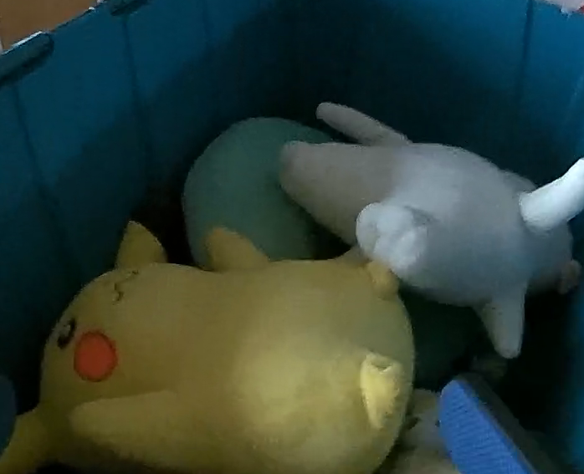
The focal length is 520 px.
Checking: how far is the spot at (263, 296) from my camera right now? Report lengths in meters.

0.248 m.

How far does the spot at (146, 348) lie from the point of view of this shot? Report lengths in meters.

0.237 m.

What's the camera depth reading for the spot at (141, 258)? Report lengths in meters.

0.368 m.

